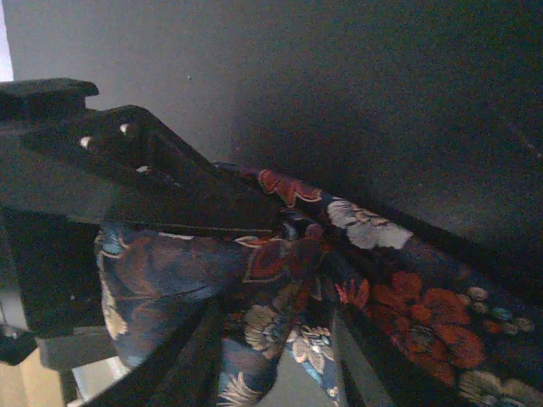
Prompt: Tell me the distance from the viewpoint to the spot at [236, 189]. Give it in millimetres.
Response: Maybe 114 millimeters.

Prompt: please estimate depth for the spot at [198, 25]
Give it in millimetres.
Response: Roughly 146 millimeters from the viewpoint.

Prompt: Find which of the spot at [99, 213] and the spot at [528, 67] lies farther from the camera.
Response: Farther: the spot at [99, 213]

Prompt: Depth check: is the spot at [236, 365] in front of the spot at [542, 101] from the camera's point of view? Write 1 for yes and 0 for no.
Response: 0

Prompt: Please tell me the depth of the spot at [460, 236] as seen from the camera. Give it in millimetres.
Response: 83 millimeters.

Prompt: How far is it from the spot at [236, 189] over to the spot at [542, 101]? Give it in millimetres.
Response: 83 millimeters

